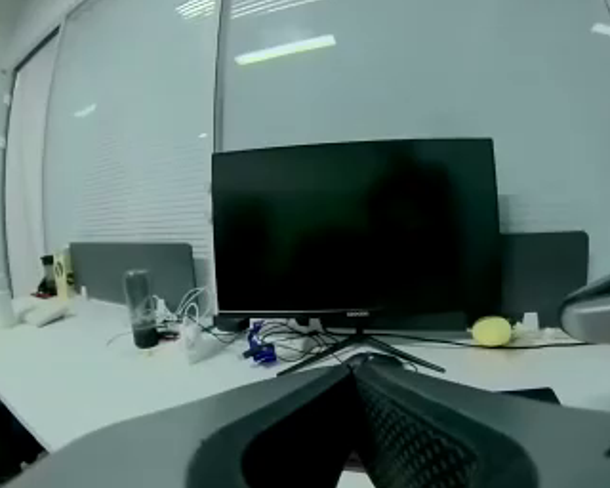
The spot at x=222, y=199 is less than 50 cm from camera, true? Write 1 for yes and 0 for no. 0
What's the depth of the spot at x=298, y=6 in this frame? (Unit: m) Maybe 0.752 m.
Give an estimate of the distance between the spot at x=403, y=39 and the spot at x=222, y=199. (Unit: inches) I get 25.2 in.
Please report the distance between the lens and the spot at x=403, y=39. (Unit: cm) I'd say 64.8 cm.
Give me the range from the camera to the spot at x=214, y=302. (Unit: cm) Estimated at 93.7 cm.
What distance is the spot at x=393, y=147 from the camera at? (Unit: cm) Approximately 54.5 cm.
